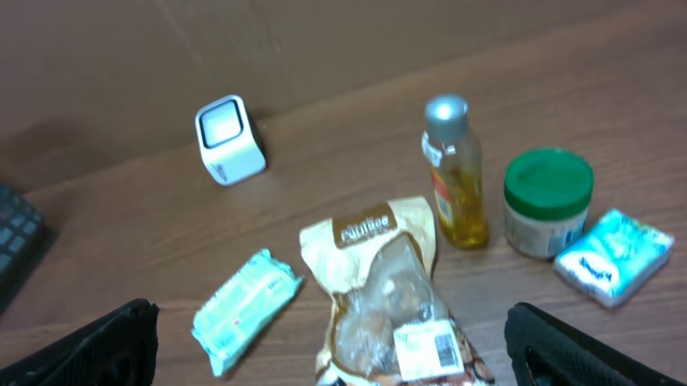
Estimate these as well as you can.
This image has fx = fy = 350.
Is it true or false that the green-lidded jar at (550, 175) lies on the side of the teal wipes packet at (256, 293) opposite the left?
true
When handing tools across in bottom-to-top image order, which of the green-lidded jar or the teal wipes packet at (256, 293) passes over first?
the teal wipes packet
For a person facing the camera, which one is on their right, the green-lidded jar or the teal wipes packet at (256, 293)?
the teal wipes packet
